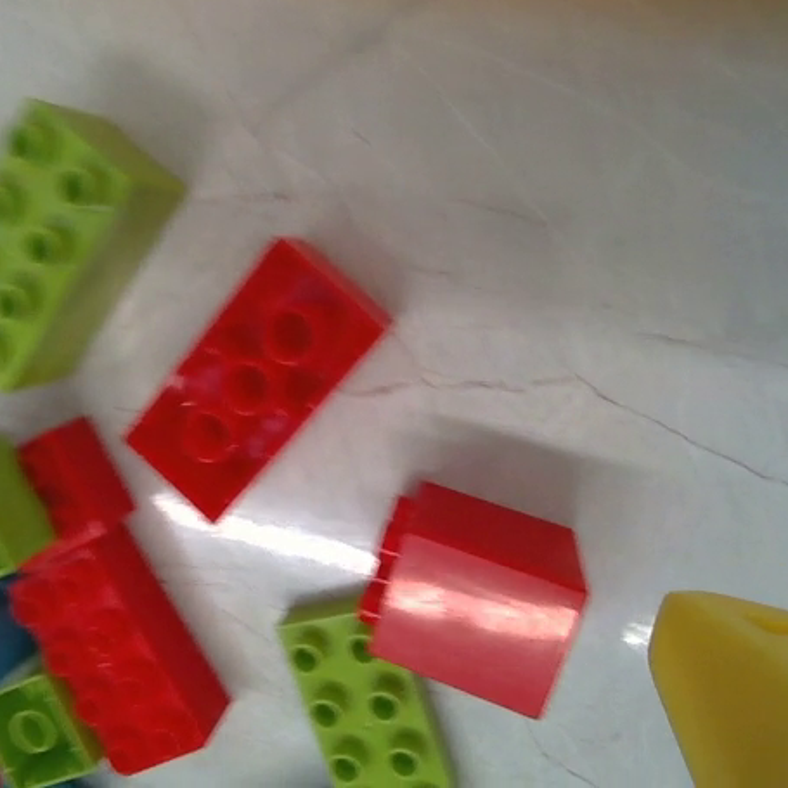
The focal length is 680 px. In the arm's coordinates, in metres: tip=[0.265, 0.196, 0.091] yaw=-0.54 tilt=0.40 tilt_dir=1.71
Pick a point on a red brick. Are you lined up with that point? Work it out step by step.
Red brick: pixel (473, 594)
Where the gripper would land: (392, 464)
Gap right in the image ~ 0.021 m
Gap up in the image ~ -0.017 m
Image right, in the arm's axes = (cos(yaw), sin(yaw)) = (cos(-0.54), sin(-0.54)) = (0.858, -0.514)
Image up, in the arm's axes = (-sin(yaw), cos(yaw)) = (0.514, 0.858)
Move = gap right * image right + gap up * image up = 0.021 * (0.858, -0.514) + (-0.017) * (0.514, 0.858) = (0.009, -0.025) m
Goal = tip + move = (0.265, 0.196) + (0.009, -0.025) = (0.274, 0.171) m
Distance to move = sqrt(0.009**2 + (-0.025)**2) = 0.027 m
Lined up (within 0.02 m)? 0.027 >= 0.02, so no
